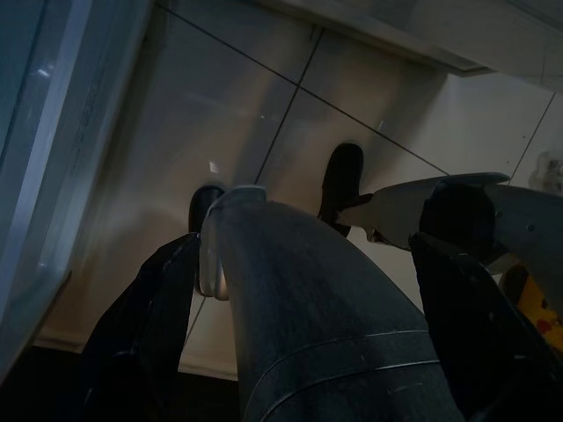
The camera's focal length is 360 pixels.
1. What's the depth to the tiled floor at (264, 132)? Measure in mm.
608 mm
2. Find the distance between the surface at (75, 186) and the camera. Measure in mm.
479 mm
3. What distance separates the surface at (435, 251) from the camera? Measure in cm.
9.7 cm
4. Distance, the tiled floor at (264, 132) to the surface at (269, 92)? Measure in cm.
6.6 cm
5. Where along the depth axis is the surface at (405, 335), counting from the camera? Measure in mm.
122 mm
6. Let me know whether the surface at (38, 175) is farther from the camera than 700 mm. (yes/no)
no
